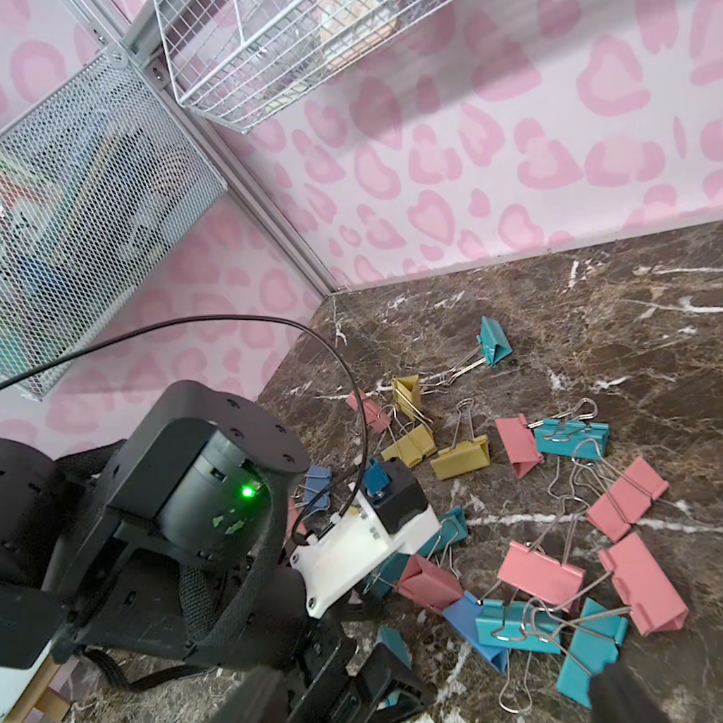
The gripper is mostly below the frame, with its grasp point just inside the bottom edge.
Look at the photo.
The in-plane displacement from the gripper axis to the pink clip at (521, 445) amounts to 7 centimeters right and 10 centimeters down.
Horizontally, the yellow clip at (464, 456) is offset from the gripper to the right.
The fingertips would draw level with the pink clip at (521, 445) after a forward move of 28 centimeters.
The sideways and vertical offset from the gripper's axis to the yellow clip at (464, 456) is 3 centimeters right and 12 centimeters down.
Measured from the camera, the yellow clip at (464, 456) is 41 centimeters away.
